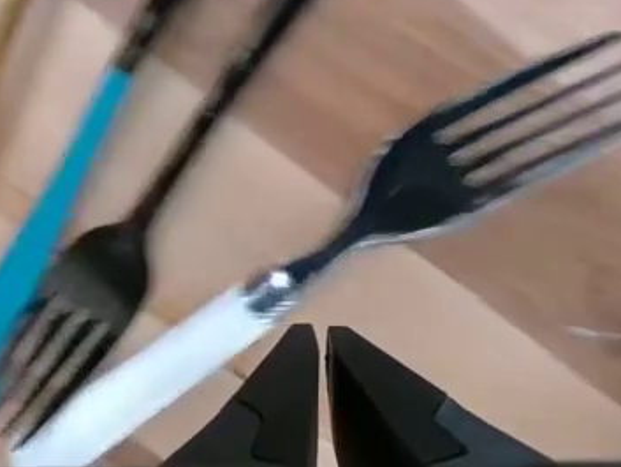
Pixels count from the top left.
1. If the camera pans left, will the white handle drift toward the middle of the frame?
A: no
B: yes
B
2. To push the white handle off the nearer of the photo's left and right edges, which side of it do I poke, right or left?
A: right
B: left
A
